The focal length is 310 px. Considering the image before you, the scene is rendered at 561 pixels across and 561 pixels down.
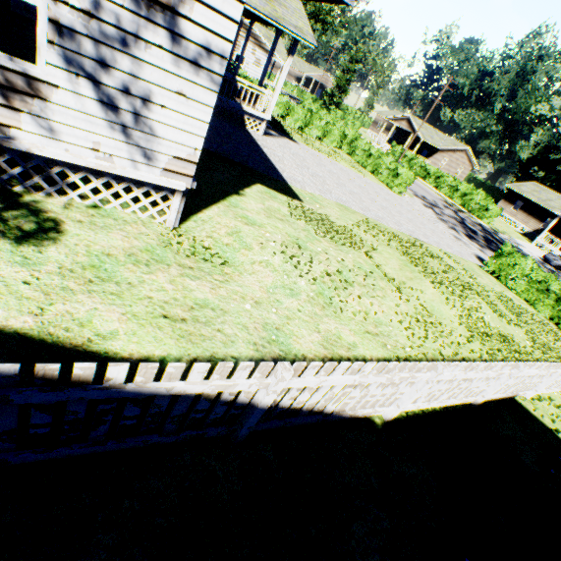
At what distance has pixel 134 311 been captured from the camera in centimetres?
415

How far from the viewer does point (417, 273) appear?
925 cm

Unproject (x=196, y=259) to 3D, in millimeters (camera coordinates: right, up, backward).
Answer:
(-1491, 371, -5599)

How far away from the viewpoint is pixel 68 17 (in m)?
3.70

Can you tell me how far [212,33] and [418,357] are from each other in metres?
6.70

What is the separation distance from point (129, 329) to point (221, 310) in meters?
1.35

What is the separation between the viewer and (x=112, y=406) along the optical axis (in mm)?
2421

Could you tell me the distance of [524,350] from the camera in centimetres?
981

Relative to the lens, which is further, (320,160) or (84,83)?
(320,160)

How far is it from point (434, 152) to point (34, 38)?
188 feet

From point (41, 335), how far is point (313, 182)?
1158 centimetres

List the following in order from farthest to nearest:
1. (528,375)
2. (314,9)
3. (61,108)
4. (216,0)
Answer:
(314,9)
(528,375)
(61,108)
(216,0)

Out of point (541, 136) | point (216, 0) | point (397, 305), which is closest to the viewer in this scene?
point (216, 0)

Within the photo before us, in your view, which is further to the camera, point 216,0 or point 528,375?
point 528,375

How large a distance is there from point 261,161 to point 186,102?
698 centimetres

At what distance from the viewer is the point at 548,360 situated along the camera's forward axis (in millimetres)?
10664

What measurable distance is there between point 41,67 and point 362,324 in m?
6.47

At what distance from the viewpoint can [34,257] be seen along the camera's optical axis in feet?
13.4

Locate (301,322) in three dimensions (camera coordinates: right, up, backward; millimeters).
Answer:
(375, -754, -5672)

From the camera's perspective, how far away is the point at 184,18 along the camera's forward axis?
4.02 meters

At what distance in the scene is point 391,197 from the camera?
22.4m

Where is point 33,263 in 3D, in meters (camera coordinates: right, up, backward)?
(-3.10, 0.21, -4.03)

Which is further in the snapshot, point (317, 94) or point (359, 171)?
point (317, 94)
